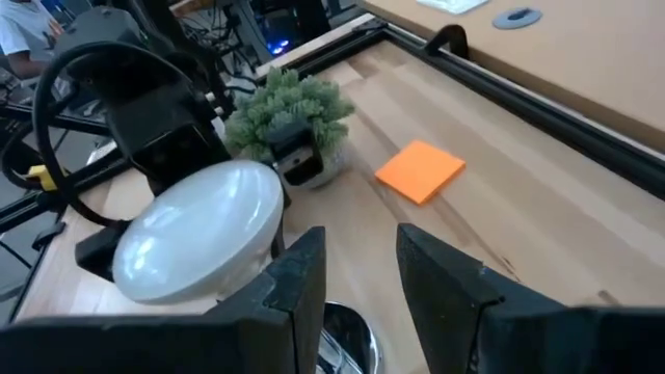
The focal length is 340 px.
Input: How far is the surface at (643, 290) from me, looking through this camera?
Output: 24.0 cm or so.
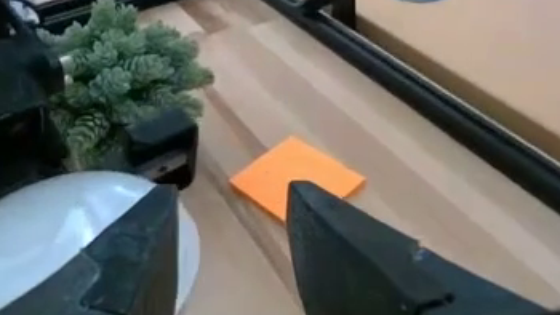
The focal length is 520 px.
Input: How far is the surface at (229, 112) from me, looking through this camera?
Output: 49.4 cm or so.
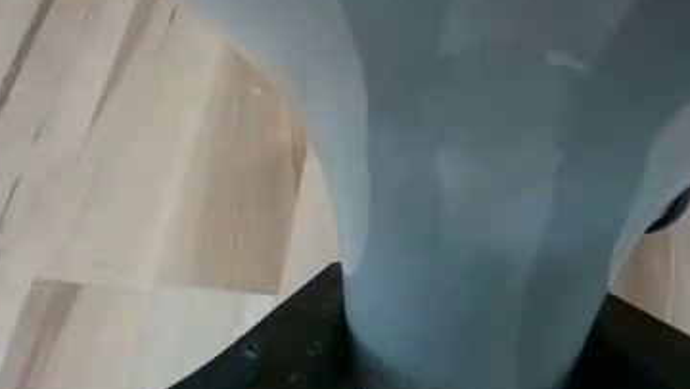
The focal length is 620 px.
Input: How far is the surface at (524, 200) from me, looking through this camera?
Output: 6.5 cm or so.
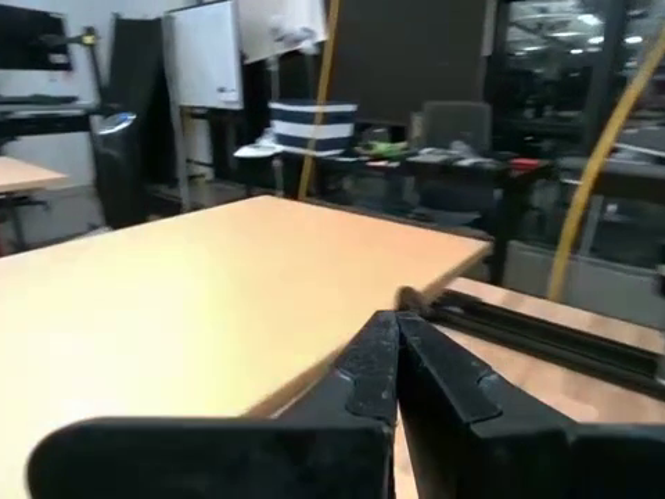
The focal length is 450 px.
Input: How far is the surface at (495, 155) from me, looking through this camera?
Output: 222.7 cm or so.
